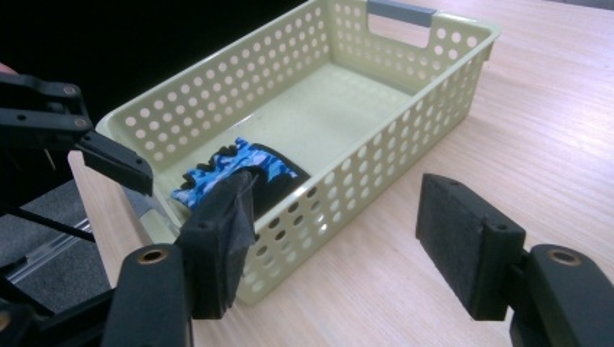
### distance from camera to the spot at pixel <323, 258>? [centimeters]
Close to 24 cm.

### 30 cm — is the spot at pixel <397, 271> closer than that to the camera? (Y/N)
Y.

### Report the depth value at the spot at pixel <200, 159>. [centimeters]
Maybe 34 cm.

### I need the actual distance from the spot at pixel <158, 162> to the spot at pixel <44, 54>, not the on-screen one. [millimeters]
Somewhere around 842 mm.

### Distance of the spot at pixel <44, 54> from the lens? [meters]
Roughly 0.87 m.

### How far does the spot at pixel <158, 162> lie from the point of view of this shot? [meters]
It's roughly 0.33 m from the lens.

